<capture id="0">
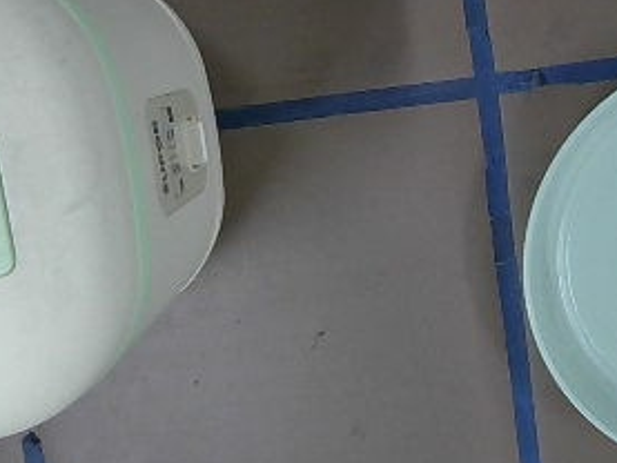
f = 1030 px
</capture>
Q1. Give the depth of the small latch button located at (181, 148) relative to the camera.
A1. Roughly 39.7 cm

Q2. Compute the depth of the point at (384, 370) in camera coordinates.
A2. Roughly 51.1 cm

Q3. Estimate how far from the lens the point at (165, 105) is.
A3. Roughly 38.9 cm

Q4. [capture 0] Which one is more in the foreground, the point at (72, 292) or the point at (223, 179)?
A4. The point at (72, 292)

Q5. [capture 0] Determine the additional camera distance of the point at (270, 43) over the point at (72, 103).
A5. Roughly 15.9 cm

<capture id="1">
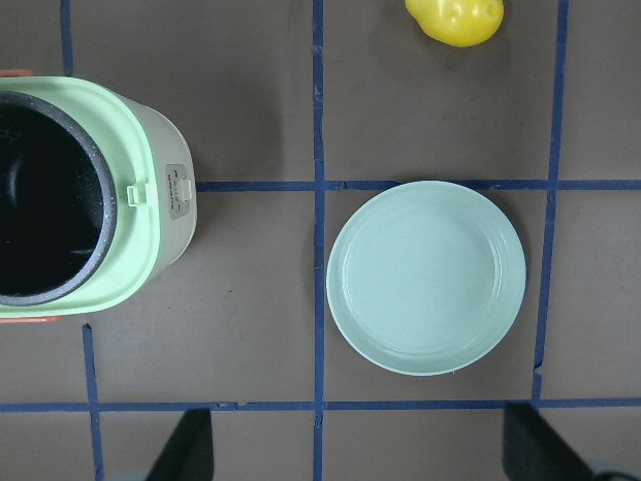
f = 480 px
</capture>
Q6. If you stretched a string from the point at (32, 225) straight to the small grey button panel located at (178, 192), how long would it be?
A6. Roughly 14.3 cm

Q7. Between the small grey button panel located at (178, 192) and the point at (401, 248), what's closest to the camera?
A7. The small grey button panel located at (178, 192)

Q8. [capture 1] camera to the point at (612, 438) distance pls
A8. Roughly 53.4 cm

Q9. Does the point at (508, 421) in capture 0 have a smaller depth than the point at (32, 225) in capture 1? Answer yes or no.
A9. No

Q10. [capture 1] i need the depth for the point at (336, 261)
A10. Roughly 48.2 cm

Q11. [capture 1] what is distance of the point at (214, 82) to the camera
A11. Roughly 47.1 cm

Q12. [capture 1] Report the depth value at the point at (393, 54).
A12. Roughly 46.8 cm

